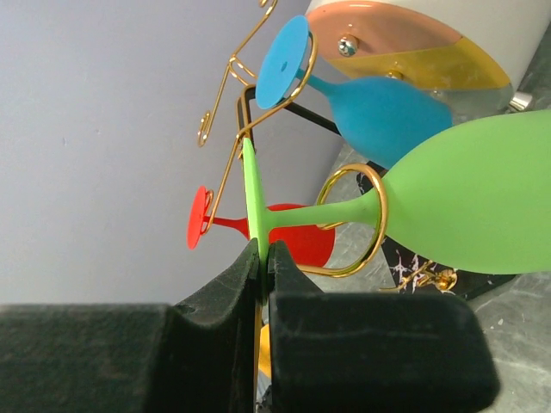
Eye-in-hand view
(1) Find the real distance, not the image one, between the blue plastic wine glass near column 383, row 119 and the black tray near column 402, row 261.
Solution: 232 millimetres
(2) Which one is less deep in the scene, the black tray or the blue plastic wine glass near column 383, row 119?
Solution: the blue plastic wine glass
